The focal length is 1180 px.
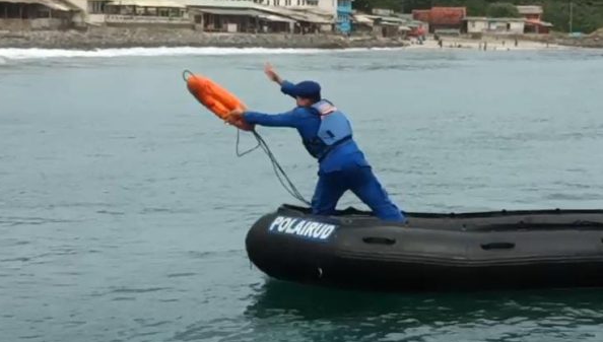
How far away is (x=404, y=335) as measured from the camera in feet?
37.8

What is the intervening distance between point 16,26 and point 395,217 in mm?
67668

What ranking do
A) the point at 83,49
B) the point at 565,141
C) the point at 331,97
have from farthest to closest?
the point at 83,49 → the point at 331,97 → the point at 565,141

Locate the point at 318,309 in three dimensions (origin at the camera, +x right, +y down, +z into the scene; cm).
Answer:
(18, 145, 1237)

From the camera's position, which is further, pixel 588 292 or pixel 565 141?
pixel 565 141

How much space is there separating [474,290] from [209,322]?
281cm

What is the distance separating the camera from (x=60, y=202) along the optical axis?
19566mm

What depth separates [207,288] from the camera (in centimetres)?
1345

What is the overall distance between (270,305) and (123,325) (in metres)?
1.64

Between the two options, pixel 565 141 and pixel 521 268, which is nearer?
pixel 521 268

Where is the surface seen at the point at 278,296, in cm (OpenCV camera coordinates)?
(-25, 138, 1292)

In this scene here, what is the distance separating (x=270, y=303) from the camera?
1270cm

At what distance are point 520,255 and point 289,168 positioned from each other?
40.4ft

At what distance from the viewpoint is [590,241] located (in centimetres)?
1253

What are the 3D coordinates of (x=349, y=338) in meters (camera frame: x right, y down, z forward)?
(0.47, 1.62, 11.44)

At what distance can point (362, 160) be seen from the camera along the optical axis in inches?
499

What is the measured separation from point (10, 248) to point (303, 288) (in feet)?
15.7

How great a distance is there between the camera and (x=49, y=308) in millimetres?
12550

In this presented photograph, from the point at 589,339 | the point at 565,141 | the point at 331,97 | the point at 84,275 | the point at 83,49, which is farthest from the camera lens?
the point at 83,49

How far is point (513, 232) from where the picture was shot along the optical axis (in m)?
12.6

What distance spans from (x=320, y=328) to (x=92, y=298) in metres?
2.76

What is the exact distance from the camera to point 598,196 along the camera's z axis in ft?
67.4

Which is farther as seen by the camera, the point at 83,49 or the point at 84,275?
the point at 83,49
